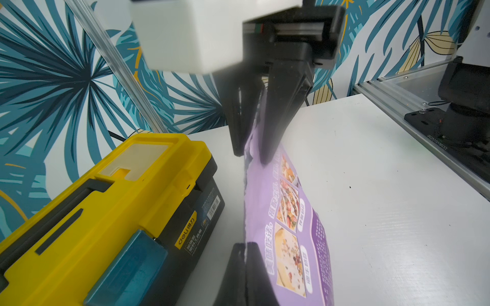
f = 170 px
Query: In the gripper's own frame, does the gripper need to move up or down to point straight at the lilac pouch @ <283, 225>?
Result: down
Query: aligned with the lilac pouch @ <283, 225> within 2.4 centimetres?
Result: nope
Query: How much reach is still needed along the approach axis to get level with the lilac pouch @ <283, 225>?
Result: 3.4 centimetres
